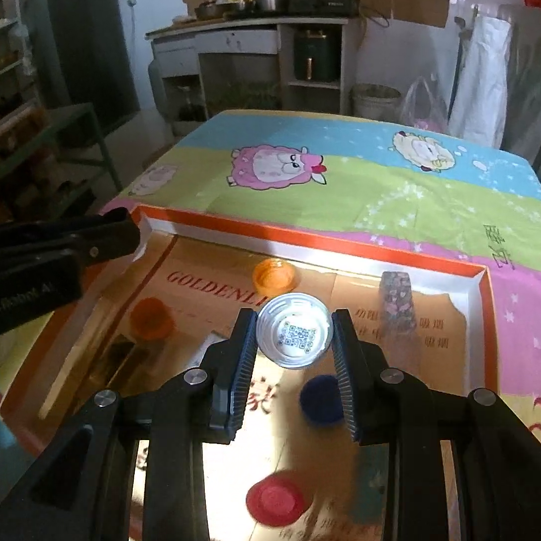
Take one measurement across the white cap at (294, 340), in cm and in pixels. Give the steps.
Physical span: about 3.1 cm
Edges: (294, 292), (294, 369)
Apparent span = 369 - 292 = 77 px
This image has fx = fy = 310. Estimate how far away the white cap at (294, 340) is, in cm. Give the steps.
Depth = focal length * physical span / apparent span = 310 * 3.1 / 77 = 12.5 cm
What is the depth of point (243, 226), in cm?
23.7
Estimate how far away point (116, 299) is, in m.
0.218
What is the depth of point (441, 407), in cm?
6.7
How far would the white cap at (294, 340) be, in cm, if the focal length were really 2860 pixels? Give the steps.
Depth = focal length * physical span / apparent span = 2860 * 3.1 / 77 = 115.1 cm
